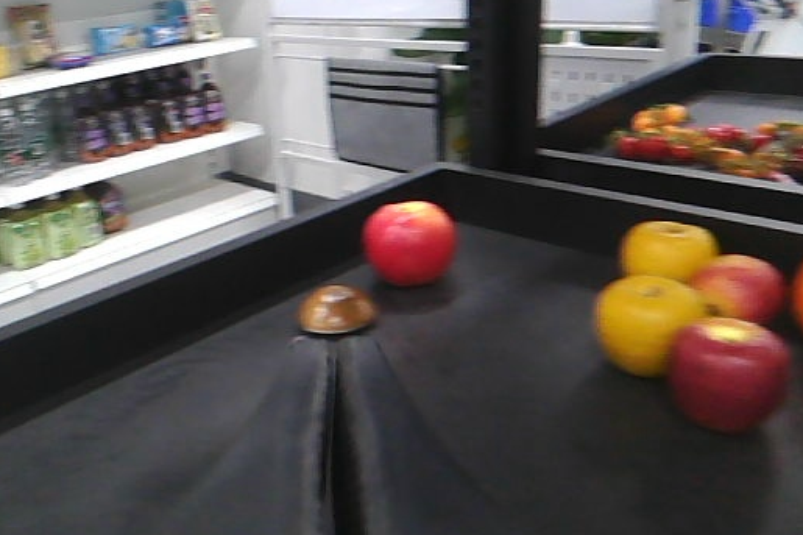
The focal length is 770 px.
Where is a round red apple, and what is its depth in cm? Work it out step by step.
Location: (409, 236)
Edges: (364, 244), (456, 244)
Size in the image = 456 − 364 = 92 px
Real size ≈ 9.9 cm
Depth = focal length × real size ÷ size in the image = 770 × 9.9 ÷ 92 = 82.9 cm
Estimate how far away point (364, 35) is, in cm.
212.2
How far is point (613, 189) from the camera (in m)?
0.96
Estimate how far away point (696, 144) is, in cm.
115.9
